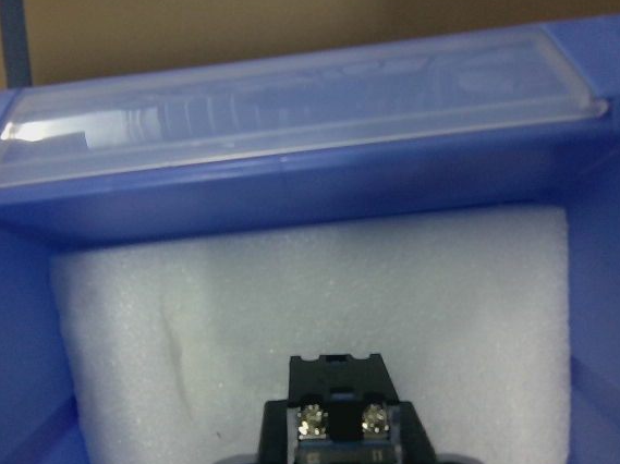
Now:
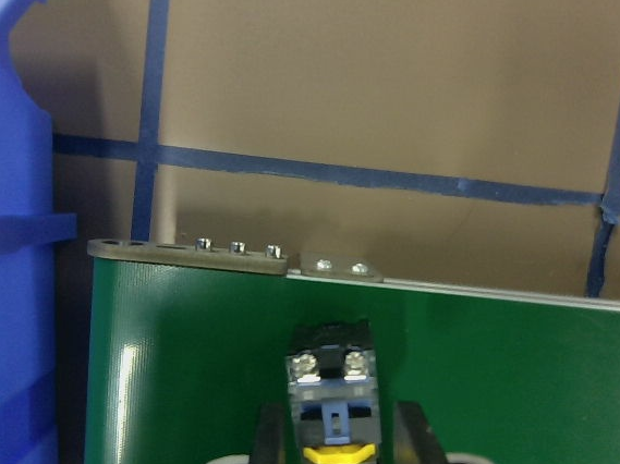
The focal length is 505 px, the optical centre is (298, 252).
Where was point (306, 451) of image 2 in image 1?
moved
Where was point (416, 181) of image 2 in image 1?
out of view
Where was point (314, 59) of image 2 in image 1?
out of view
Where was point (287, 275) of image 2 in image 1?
out of view
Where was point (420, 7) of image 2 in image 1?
out of view
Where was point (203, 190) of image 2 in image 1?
out of view
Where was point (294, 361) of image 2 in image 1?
moved
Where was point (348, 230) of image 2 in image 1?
out of view
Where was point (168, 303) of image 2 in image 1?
out of view
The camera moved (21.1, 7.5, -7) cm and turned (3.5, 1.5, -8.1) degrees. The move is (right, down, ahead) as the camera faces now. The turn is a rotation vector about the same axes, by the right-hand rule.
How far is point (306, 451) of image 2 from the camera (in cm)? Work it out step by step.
Same point in image 1: it moved, so can't triangulate
Depth ≈ 15.8 cm
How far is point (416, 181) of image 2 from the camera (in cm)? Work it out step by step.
Same point in image 1: out of view, so can't triangulate
Depth ≈ 26.6 cm
